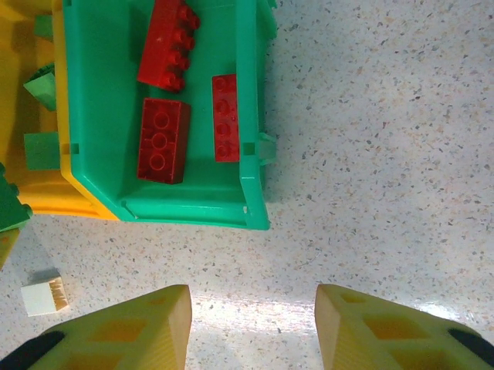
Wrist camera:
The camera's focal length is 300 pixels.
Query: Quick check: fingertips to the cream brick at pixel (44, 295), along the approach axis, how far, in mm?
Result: 149 mm
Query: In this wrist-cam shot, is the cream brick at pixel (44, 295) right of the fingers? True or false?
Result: false
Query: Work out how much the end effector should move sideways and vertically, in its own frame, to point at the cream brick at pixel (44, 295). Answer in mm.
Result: 203 mm left / 154 mm down
